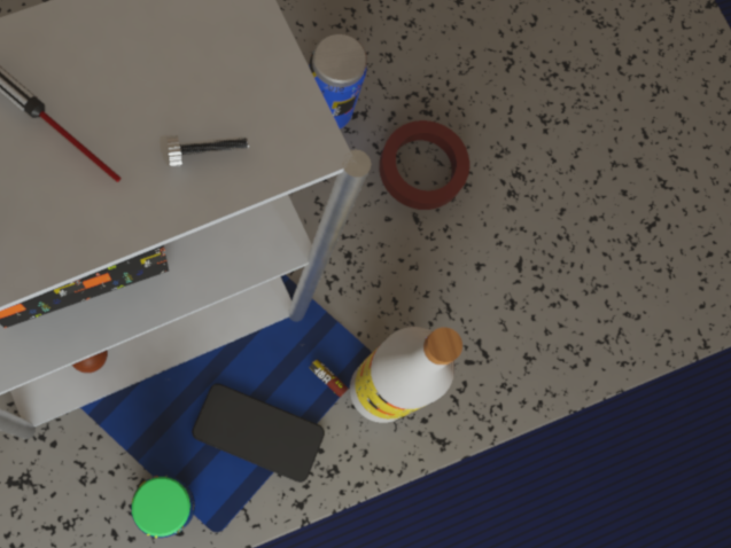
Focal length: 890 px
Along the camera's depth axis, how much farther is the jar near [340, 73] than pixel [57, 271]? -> 44.6 cm
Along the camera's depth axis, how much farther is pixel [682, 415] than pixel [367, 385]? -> 111.9 cm
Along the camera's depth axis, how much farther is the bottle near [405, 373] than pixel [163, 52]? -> 23.3 cm
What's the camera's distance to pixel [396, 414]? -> 94.5 cm
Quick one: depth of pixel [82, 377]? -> 98.7 cm
